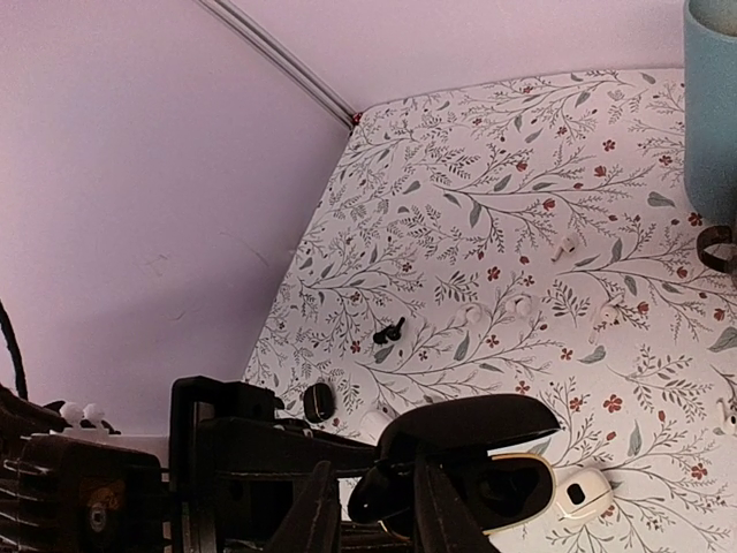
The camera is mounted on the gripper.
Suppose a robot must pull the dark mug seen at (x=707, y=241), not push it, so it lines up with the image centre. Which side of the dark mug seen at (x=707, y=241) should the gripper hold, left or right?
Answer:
left
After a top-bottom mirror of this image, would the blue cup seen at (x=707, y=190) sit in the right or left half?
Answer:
right
